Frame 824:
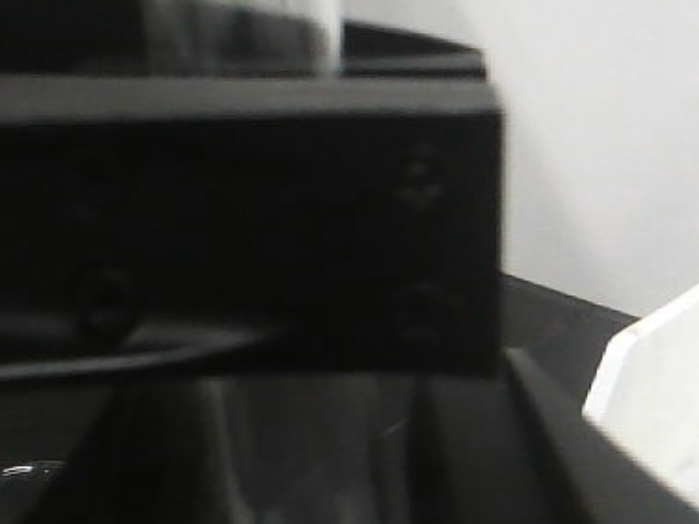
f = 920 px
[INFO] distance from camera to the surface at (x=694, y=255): 29 in
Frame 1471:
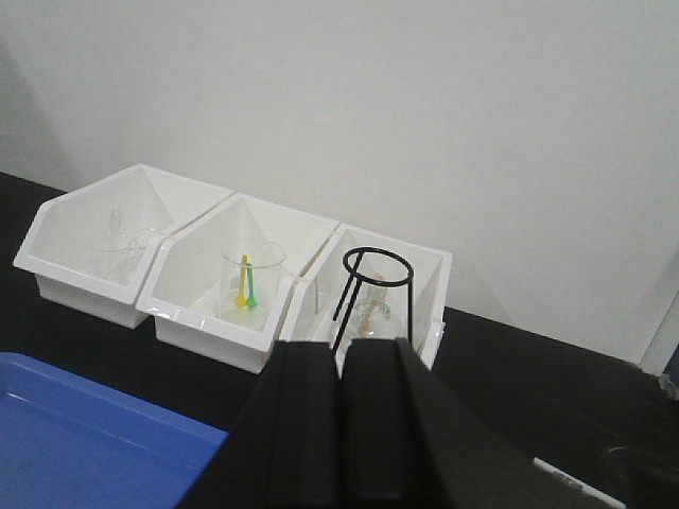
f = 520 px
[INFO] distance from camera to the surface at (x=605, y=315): 29 in
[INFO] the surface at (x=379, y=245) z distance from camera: 27 in
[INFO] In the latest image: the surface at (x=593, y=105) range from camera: 25 in
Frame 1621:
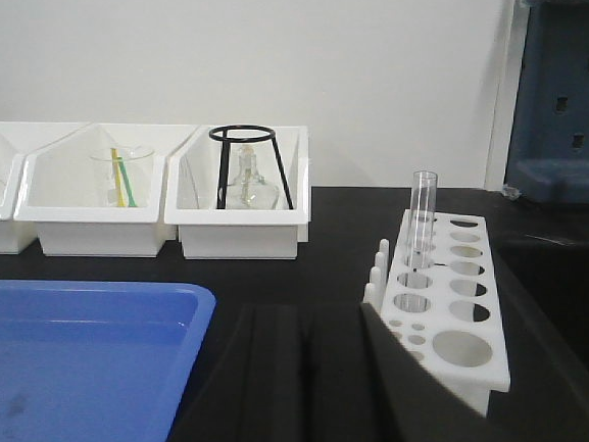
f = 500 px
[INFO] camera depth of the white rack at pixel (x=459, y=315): 12 in
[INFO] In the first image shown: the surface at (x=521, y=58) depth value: 31 in
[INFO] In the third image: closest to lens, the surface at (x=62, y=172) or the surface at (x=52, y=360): the surface at (x=52, y=360)
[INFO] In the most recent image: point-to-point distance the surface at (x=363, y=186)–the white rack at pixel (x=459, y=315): 21 in
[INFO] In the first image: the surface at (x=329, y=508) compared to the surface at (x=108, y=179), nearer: the surface at (x=108, y=179)
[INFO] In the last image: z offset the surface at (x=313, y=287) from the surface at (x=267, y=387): 17 in
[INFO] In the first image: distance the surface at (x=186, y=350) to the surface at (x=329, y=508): 1 in
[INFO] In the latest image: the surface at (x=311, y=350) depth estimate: 4 in
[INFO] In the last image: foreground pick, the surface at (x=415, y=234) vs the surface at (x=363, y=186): the surface at (x=415, y=234)
